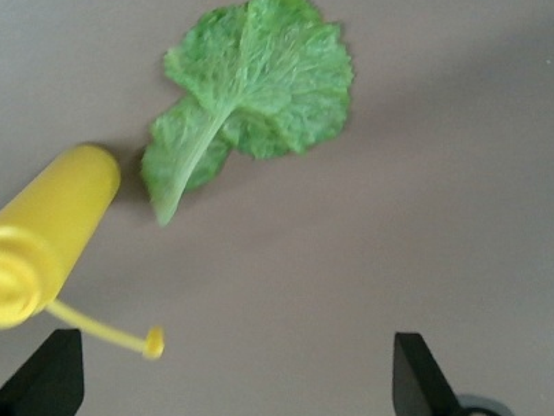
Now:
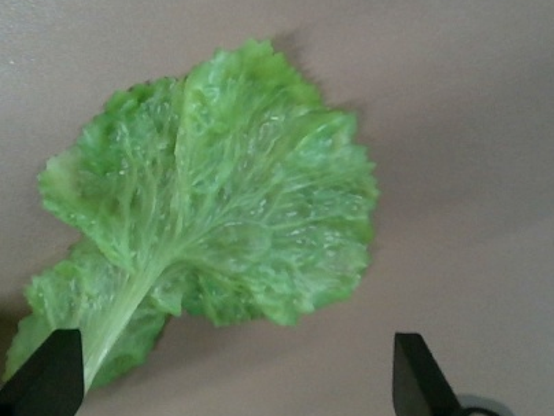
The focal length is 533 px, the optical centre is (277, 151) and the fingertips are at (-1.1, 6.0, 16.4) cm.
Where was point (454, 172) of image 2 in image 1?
[397, 64]
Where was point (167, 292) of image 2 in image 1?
[231, 129]
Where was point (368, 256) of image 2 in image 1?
[346, 114]
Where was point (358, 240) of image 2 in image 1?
[341, 104]
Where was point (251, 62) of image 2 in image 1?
out of view
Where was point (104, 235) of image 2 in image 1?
[200, 90]
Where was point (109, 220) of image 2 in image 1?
[201, 83]
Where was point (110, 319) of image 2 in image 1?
[200, 140]
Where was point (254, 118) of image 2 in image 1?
[282, 28]
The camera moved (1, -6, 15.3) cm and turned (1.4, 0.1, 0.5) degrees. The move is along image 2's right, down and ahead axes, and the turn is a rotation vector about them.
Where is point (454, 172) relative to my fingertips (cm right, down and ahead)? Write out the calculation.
In image 1: (397, 64)
Lens distortion: small
Corrected for the turn = (397, 64) rotated by (-1.4, -0.1, -0.5) degrees = (395, 76)
Parallax in y = 76 − 172 = -96 px
Pixels from centre = 76 − 151 = -75 px
Depth = (focal length × move down − pixels from centre × move ahead) ÷ parallax = (533 × (-6) − (-75) × 15.3) ÷ (-96) = (-3198 − (-1147.5)) ÷ (-96) = -2050.5 ÷ (-96) = 21.4 cm
Right of the camera = (x − centre x) × depth ÷ focal length = (454 − 277) × 21.4 ÷ 533 = 7.1 cm
Down from the camera = (y − centre y) × depth ÷ focal length = (172 − 151) × 21.4 ÷ 533 = 0.8 cm
Offset = (right, down, depth) − fingertips = (7.1, 0.8, 21.4) − (-1.1, 6.0, 16.4) = (8.2, -5.2, 5.0) cm
Between the fingers? no
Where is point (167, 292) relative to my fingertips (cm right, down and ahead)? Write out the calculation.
In image 1: (231, 129)
Lens distortion: small
Corrected for the turn = (231, 129) rotated by (-1.4, -0.1, -0.5) degrees = (230, 142)
Parallax in y = 142 − 292 = -150 px
Pixels from centre = 142 − 151 = -9 px
Depth = (focal length × move down − pixels from centre × move ahead) ÷ parallax = (533 × (-6) − (-9) × 15.3) ÷ (-150) = (-3198 − (-137.7)) ÷ (-150) = -3060.3 ÷ (-150) = 20.4 cm
Right of the camera = (x − centre x) × depth ÷ focal length = (167 − 277) × 20.4 ÷ 533 = -4.2 cm
Down from the camera = (y − centre y) × depth ÷ focal length = (292 − 151) × 20.4 ÷ 533 = 5.4 cm
Offset = (right, down, depth) − fingertips = (-4.2, 5.4, 20.4) − (-1.1, 6.0, 16.4) = (-3.1, -0.6, 4.0) cm
Between the fingers? no
